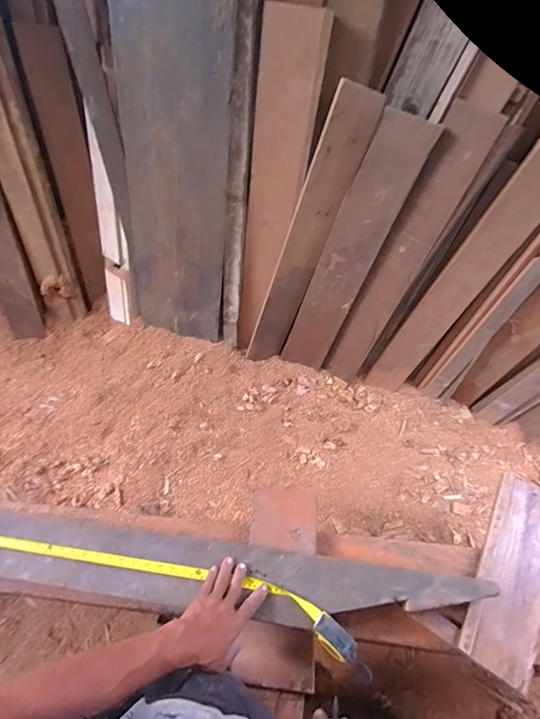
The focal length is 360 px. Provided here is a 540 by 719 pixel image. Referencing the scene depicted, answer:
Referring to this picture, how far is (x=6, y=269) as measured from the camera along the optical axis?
46.20 inches

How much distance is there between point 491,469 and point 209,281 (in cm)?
104.7

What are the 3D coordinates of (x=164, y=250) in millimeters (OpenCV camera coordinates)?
(-308, -318, 1037)

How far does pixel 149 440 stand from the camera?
1087mm

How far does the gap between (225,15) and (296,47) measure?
147mm

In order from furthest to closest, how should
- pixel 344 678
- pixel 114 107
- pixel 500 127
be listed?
pixel 344 678, pixel 114 107, pixel 500 127

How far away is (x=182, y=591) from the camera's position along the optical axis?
64.5 cm

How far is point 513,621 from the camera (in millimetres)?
646

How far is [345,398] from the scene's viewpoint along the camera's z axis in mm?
1148

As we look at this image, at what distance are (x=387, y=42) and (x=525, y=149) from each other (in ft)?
1.24

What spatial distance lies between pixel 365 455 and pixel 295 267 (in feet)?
1.91

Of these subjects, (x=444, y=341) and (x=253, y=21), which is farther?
(x=444, y=341)

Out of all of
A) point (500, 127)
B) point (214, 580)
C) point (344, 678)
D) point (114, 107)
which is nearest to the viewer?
point (214, 580)

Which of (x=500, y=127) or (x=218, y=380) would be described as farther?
(x=218, y=380)

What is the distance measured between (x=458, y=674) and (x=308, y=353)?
1.05 m

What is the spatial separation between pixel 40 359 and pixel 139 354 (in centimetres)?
40.6

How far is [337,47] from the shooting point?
0.72 metres

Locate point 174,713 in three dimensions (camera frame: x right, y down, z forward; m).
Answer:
(-0.095, 0.353, 0.354)

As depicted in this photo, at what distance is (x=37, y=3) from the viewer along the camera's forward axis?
83.5 centimetres

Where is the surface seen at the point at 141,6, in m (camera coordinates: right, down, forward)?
(-0.254, -0.698, 0.704)

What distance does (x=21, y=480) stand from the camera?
1048 millimetres

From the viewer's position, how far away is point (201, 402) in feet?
3.74

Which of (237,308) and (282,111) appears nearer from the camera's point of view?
(282,111)
